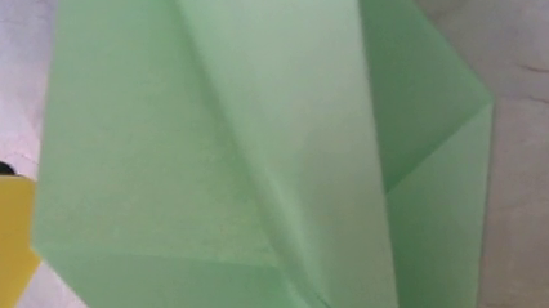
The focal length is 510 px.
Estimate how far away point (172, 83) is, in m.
0.105
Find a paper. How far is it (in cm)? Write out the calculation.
Position in the image: (219, 209)
Edge pixels: (39, 190), (481, 229)
Apparent size = sqrt((481 - 39)**2 + (229 - 190)**2) = 444 px
True size ~ 8.8 cm
Distance = focal length * true size / apparent size = 510 * 8.8 / 444 = 10.1 cm
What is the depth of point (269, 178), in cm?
9.9
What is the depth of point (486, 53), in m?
0.079
